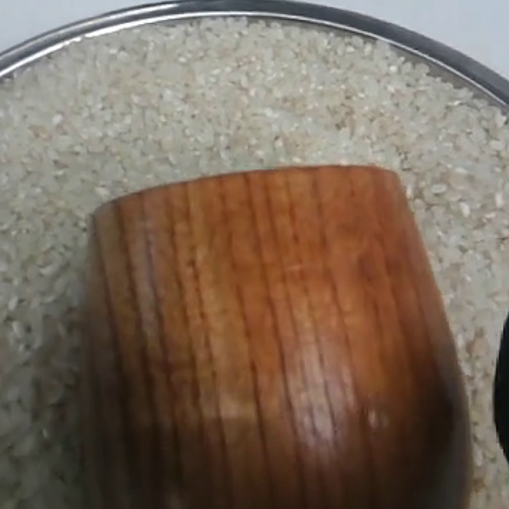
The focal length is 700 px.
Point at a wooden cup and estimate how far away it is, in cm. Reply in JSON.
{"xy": [273, 352], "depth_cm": 10.8}
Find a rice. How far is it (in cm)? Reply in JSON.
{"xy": [203, 110], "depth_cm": 20.8}
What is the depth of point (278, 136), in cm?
20.6
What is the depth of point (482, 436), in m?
0.161
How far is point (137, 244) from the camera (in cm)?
11.9
